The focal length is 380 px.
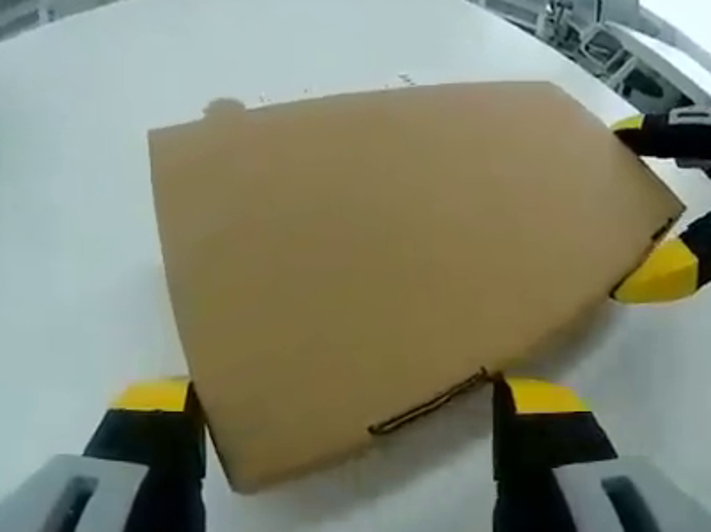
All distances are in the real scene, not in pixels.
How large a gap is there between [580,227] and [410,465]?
143 millimetres

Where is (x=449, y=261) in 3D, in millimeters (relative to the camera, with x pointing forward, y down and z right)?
(132, -1, 34)

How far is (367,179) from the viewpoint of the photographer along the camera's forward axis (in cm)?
14.7

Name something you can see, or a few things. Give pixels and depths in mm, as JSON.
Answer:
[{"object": "shoe box", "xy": [403, 249], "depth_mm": 132}, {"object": "white bench", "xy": [23, 249], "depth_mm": 198}]

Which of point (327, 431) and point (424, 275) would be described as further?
point (424, 275)

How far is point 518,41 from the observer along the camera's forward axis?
1.944 ft

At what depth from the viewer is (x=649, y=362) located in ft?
0.718

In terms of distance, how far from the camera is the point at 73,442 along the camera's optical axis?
0.142 m

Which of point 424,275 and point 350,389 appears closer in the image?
point 350,389

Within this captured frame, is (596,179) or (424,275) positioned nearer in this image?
(424,275)

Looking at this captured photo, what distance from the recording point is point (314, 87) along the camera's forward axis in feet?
1.175

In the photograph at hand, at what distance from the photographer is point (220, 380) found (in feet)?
0.319

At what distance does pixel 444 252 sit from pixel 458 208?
0.081 ft

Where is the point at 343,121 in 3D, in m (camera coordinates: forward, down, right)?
(0.166, -0.067, -0.006)

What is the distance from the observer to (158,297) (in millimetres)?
203

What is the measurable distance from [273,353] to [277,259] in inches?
1.28

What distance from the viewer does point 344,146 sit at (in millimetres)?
157

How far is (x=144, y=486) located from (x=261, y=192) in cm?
10.8
